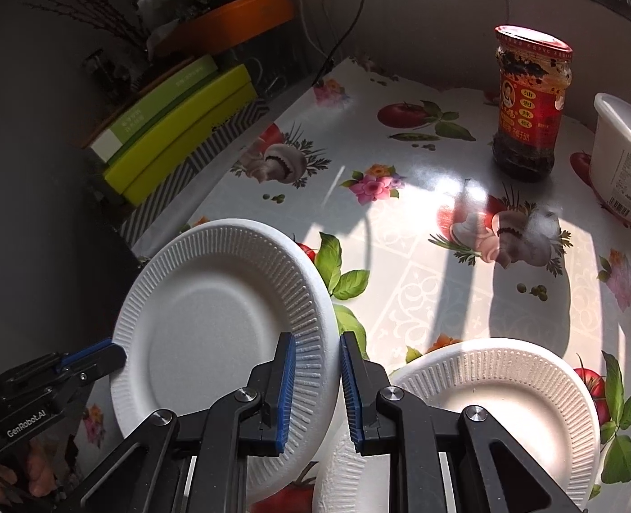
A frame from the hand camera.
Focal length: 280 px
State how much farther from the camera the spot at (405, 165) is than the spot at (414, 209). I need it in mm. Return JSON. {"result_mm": 33}
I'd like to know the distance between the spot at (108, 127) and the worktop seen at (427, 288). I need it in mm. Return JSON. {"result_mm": 466}
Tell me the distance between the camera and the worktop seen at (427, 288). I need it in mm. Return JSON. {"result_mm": 177}
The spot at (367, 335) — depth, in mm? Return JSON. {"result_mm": 173}
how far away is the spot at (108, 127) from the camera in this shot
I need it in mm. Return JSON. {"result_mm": 299}
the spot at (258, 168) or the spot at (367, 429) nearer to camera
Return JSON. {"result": "spot at (367, 429)"}
